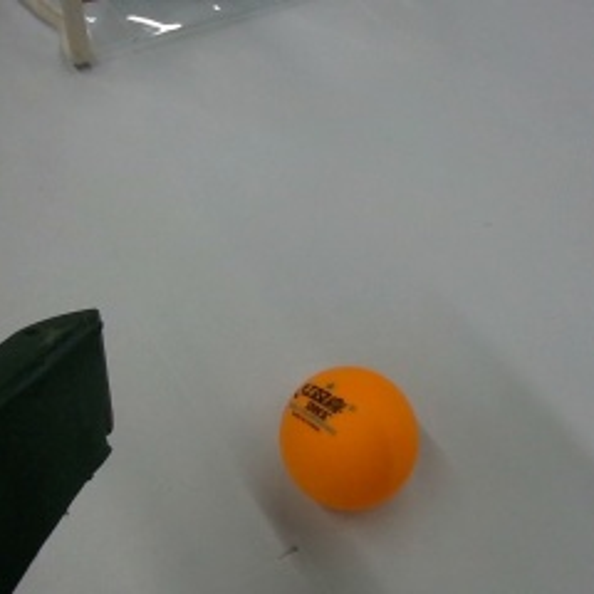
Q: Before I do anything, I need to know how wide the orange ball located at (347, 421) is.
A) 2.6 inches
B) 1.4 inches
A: B) 1.4 inches
